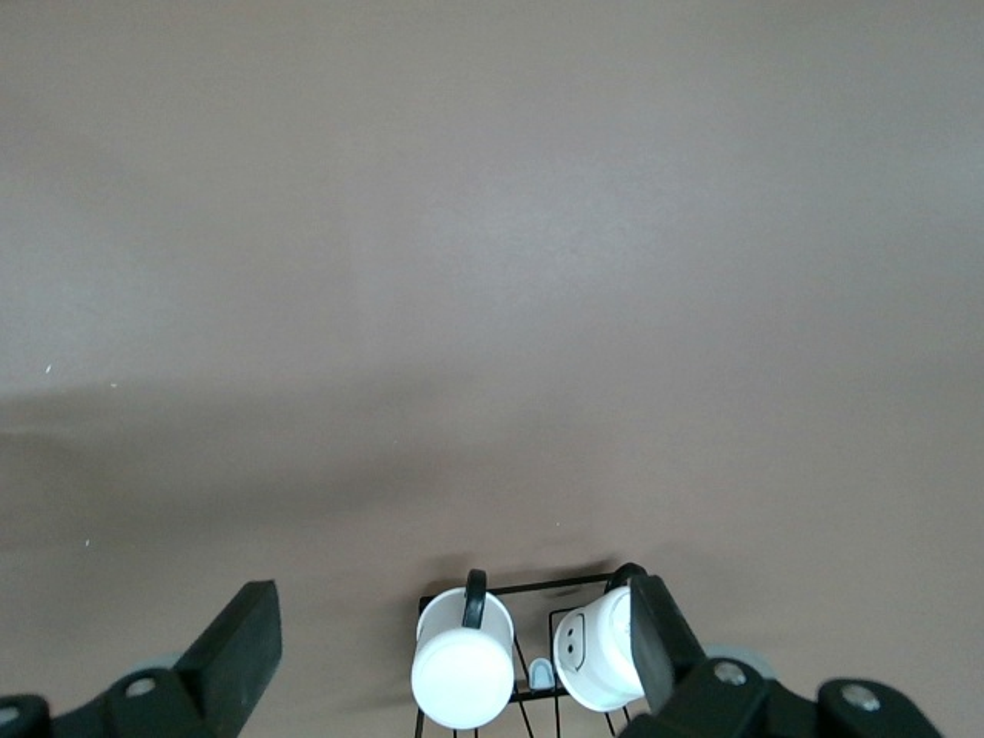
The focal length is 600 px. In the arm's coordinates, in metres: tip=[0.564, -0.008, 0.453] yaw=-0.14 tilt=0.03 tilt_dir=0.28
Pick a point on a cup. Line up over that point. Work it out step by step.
Cup: at (463, 660)
Spot straight below the gripper: (469, 384)
Gap right in the picture ≈ -0.008 m
Gap up in the picture ≈ -0.214 m
Picture right, in the arm's axes = (cos(yaw), sin(yaw)) = (cos(-0.14), sin(-0.14)) = (0.990, -0.140)
Picture up, in the arm's axes = (-sin(yaw), cos(yaw)) = (0.140, 0.990)
Move = gap right × picture right + gap up × picture up = -0.008 × (0.990, -0.140) + (-0.214) × (0.140, 0.990) = (-0.038, -0.211) m
Target = tip + move = (0.564, -0.008) + (-0.038, -0.211) = (0.526, -0.219) m
Distance to move = √((-0.038)² + (-0.211)²) = 0.214 m
Lined up before the move (within 0.02 m)? 0.214 ≥ 0.02, so no
